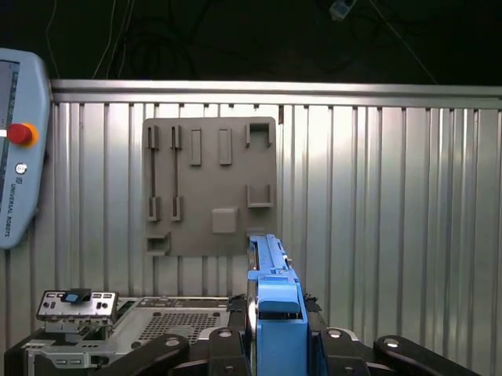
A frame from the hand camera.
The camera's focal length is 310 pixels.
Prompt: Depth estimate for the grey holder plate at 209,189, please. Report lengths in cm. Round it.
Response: From where the picture was taken, the grey holder plate at 209,189 is about 49 centimeters away.

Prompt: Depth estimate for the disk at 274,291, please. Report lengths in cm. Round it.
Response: From where the picture was taken, the disk at 274,291 is about 13 centimeters away.

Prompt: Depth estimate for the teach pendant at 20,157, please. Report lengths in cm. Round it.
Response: From where the picture was taken, the teach pendant at 20,157 is about 45 centimeters away.

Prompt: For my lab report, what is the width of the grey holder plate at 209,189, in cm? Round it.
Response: The true width of the grey holder plate at 209,189 is 21 centimeters.

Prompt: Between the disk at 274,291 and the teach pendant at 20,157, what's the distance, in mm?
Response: The direct distance between the disk at 274,291 and the teach pendant at 20,157 works out to 485 millimeters.

